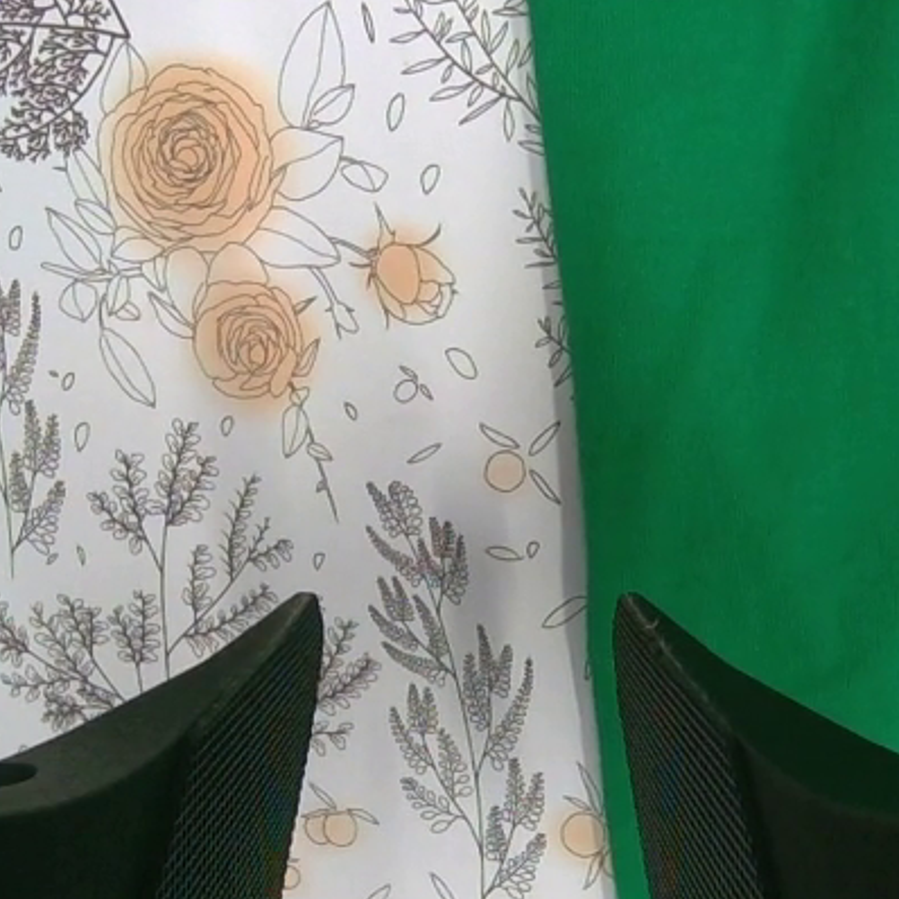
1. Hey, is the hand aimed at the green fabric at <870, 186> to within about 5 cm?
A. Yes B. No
B
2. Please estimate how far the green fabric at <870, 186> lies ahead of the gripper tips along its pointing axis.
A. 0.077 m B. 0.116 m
A
